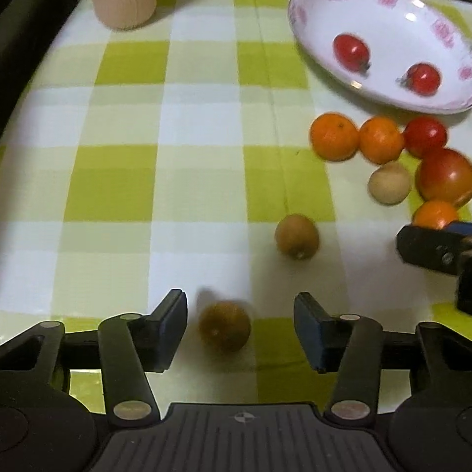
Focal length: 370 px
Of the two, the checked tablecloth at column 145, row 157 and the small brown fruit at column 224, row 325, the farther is the checked tablecloth.
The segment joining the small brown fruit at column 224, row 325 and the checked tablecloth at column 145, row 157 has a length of 11.6 cm.
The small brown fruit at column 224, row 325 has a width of 2.6 cm.
